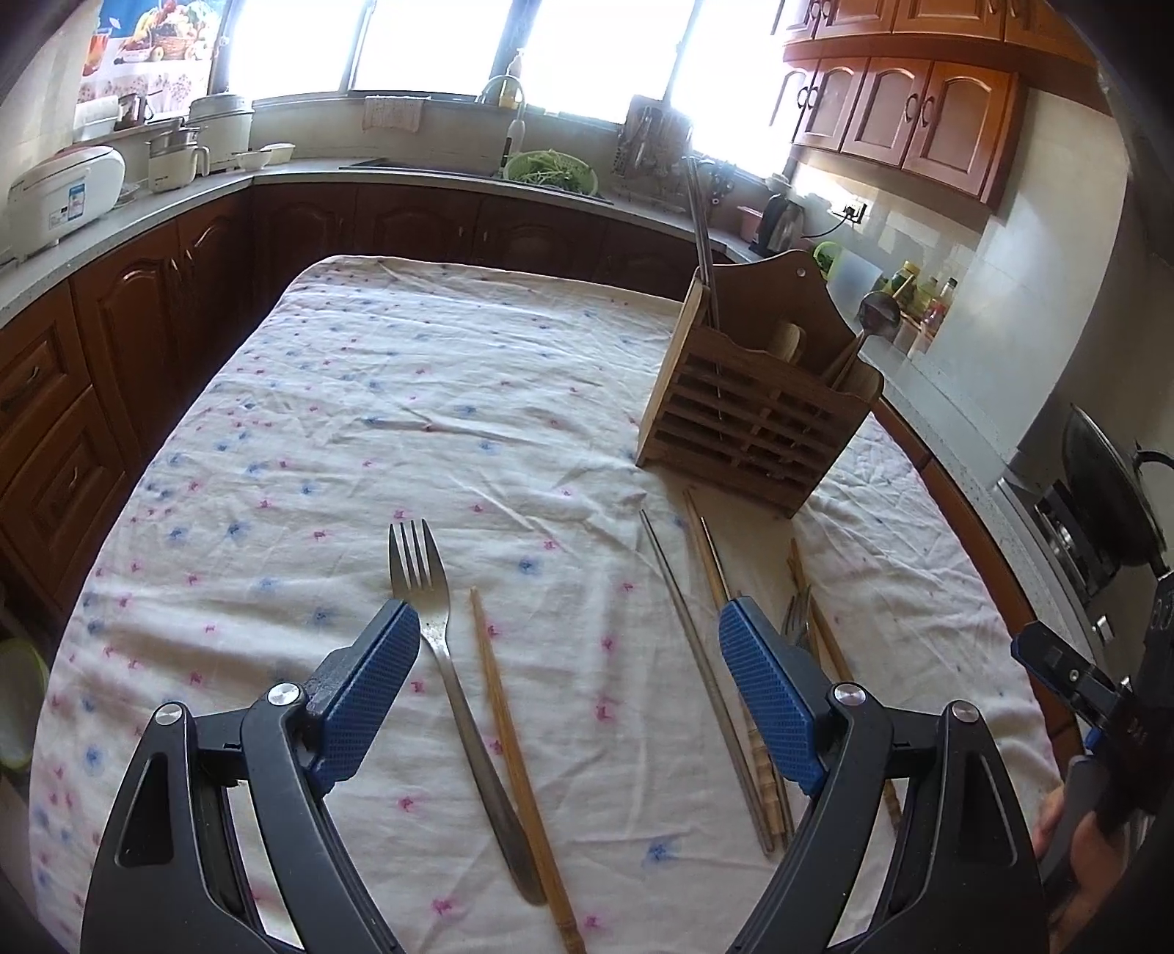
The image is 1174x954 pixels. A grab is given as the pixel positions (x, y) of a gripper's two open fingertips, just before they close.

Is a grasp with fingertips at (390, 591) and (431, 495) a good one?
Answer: No

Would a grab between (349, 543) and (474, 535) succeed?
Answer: Yes

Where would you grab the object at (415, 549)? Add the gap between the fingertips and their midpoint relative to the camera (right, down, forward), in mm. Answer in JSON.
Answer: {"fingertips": [[354, 545], [478, 550]], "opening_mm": 66, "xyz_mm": [-77, 34, 226]}

